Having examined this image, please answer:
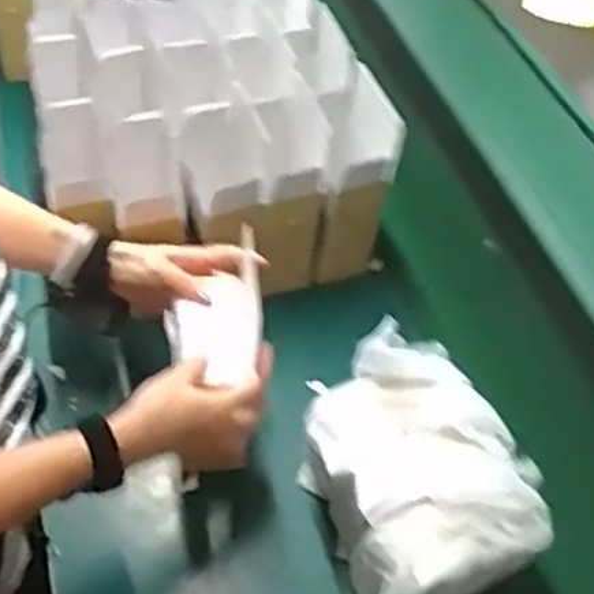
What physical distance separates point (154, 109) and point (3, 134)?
1.163ft

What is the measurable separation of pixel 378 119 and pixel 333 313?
0.246 meters

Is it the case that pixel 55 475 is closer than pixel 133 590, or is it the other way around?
pixel 55 475

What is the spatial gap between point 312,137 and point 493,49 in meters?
0.430

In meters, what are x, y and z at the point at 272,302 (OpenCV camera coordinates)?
(-0.030, 0.006, 0.955)

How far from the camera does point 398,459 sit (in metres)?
0.724

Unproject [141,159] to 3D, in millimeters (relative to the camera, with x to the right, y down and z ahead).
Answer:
(-172, -152, 872)

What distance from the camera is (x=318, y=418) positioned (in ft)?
2.477

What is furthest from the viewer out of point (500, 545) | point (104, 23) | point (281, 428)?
point (104, 23)

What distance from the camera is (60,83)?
0.973 meters

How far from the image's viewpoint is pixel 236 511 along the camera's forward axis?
808mm

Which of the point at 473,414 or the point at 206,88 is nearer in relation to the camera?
the point at 473,414

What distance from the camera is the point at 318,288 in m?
0.986

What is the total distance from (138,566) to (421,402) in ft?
1.014

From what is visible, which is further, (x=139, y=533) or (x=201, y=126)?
(x=201, y=126)

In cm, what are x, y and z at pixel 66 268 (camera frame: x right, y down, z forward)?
(-22.4, -2.8, 76.6)

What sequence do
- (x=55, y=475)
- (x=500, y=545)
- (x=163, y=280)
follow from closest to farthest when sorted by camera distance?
(x=55, y=475)
(x=500, y=545)
(x=163, y=280)

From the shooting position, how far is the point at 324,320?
0.963 metres

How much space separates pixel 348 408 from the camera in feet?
2.492

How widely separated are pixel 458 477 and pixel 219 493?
242 mm

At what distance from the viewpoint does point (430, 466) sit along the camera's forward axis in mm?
717

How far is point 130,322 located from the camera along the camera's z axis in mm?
964

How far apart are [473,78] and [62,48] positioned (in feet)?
1.934
